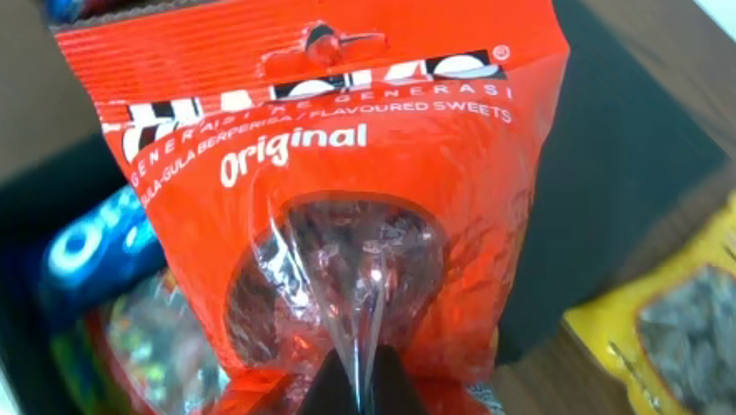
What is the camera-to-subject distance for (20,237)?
0.910ft

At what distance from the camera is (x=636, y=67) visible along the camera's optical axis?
0.40 metres

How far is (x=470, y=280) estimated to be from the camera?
0.373ft

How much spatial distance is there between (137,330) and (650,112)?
0.36 metres

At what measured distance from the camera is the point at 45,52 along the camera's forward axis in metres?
0.35

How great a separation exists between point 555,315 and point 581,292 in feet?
0.10

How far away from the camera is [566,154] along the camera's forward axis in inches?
14.05

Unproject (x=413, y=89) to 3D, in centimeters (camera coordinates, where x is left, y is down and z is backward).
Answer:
(-1.0, -2.5, -11.4)

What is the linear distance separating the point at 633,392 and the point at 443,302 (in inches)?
9.91

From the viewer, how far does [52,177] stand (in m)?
0.26

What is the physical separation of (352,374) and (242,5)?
78mm

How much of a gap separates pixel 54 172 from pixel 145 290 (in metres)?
0.08

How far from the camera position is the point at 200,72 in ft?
0.38

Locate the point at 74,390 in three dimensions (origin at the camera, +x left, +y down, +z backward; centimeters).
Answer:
(14.5, 9.0, -26.3)

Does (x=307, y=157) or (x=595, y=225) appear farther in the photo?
(x=595, y=225)

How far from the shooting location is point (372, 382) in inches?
3.14

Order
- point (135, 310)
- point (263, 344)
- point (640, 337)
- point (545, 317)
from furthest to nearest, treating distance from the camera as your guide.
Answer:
point (640, 337)
point (135, 310)
point (545, 317)
point (263, 344)

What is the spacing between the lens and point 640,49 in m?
0.40

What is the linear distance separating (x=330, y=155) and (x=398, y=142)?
0.047 feet

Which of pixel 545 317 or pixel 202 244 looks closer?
pixel 202 244

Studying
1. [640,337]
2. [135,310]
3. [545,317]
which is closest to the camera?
[545,317]

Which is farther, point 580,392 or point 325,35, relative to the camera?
point 580,392

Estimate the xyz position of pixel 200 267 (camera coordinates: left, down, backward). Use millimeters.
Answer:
(36, 13, -114)
